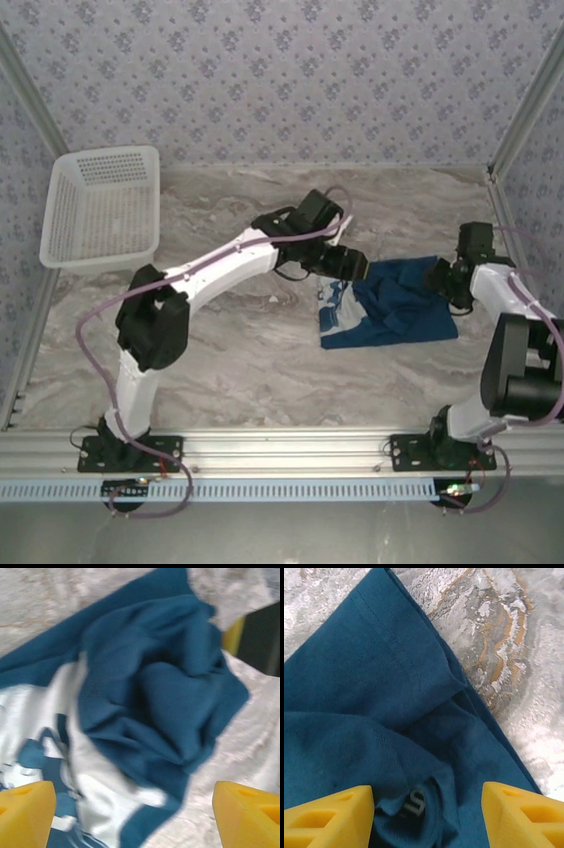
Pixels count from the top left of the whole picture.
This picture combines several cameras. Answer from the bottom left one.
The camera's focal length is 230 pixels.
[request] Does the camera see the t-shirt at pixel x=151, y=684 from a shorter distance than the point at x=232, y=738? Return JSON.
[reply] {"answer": true}
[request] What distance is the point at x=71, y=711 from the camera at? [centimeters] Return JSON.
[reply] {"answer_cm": 18.3}
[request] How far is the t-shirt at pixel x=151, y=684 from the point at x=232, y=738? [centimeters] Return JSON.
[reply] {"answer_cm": 18.9}
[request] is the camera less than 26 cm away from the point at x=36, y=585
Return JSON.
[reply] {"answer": true}
